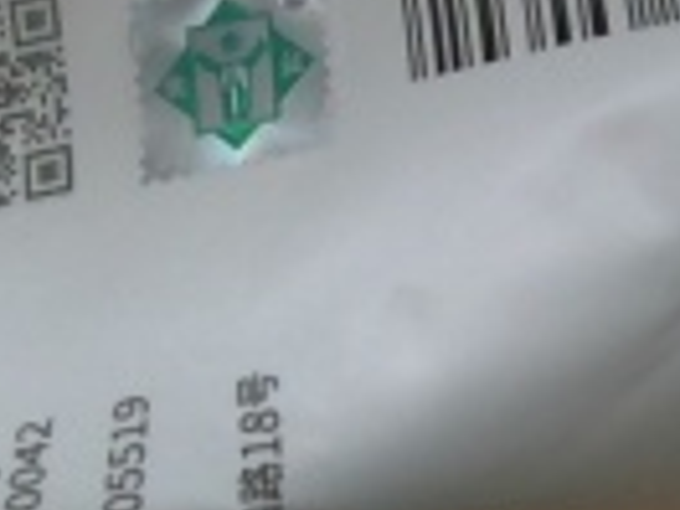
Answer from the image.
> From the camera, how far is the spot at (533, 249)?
Around 6.2 centimetres.
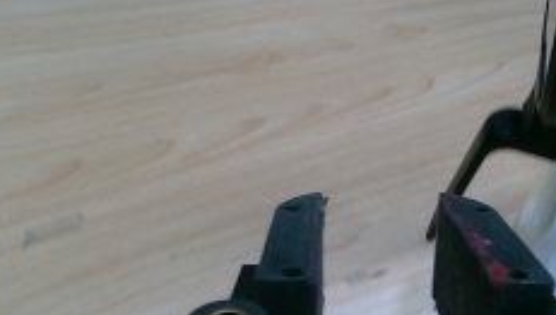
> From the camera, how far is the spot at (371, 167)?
Around 25.7 centimetres.
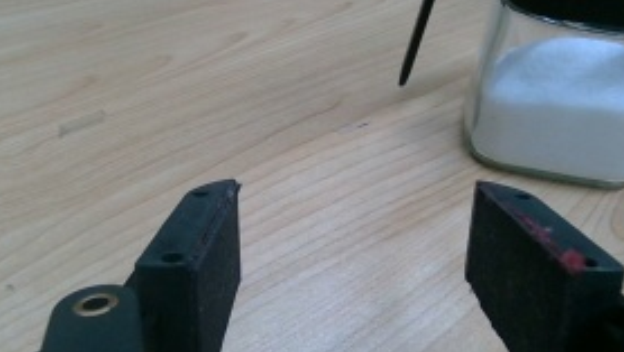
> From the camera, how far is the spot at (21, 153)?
Around 20.9 centimetres.
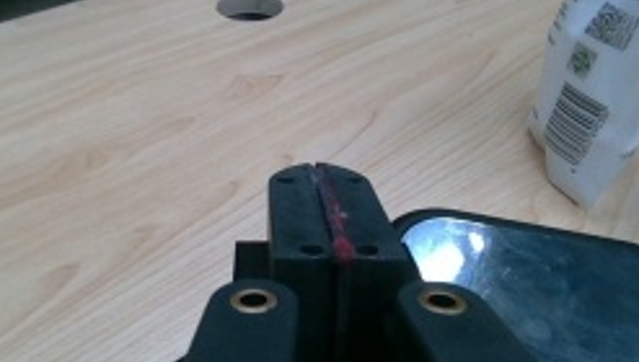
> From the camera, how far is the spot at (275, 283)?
Around 7.6 centimetres.
